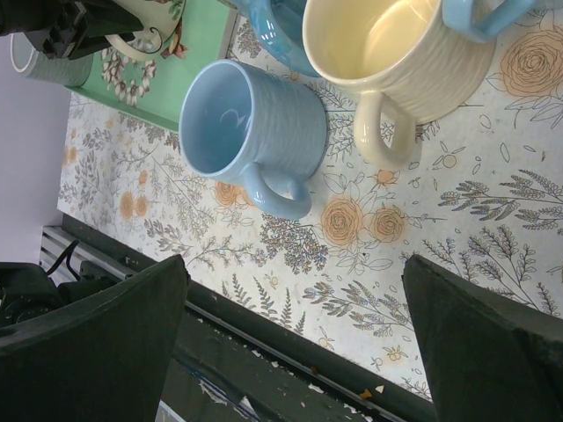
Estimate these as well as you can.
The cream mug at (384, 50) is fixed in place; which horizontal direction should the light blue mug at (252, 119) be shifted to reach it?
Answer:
Right.
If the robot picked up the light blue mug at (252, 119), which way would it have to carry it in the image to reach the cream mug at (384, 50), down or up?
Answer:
Up.
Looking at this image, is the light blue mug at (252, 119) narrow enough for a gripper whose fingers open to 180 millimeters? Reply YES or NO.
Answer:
YES.
